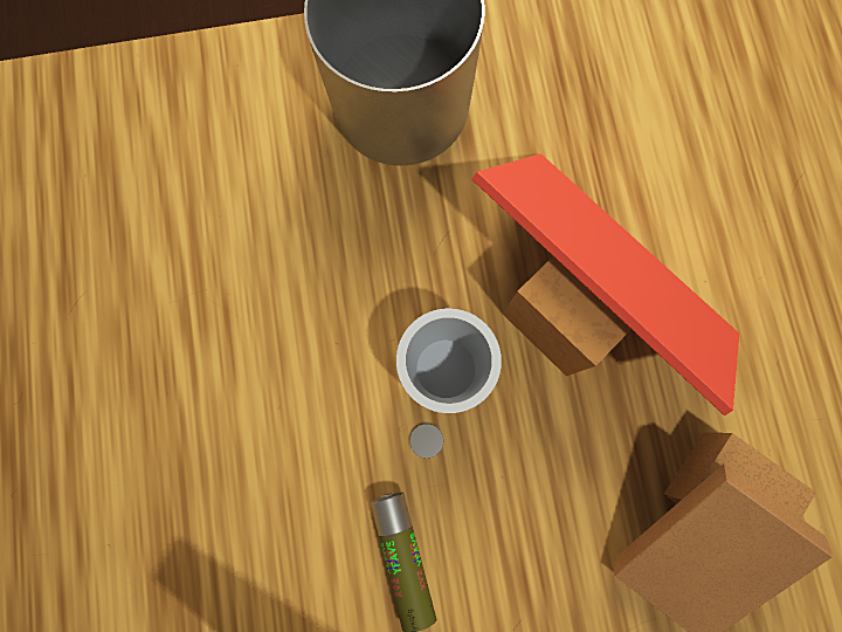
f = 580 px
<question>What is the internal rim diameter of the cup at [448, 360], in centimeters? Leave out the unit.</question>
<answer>4.1</answer>
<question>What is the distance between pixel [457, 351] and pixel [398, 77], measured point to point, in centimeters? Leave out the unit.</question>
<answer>17.0</answer>
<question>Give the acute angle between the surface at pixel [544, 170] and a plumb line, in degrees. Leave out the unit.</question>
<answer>41</answer>
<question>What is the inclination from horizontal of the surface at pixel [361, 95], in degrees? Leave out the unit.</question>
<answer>90</answer>
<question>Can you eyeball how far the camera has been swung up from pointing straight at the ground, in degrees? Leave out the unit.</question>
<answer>11</answer>
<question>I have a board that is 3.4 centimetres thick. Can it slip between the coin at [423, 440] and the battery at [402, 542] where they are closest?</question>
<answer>no</answer>
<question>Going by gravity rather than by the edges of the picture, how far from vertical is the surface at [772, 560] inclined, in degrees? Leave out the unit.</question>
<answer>54</answer>
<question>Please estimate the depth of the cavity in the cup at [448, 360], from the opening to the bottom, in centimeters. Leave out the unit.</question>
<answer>4.5</answer>
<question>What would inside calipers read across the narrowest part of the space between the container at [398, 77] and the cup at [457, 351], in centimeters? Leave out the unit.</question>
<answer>9.9</answer>
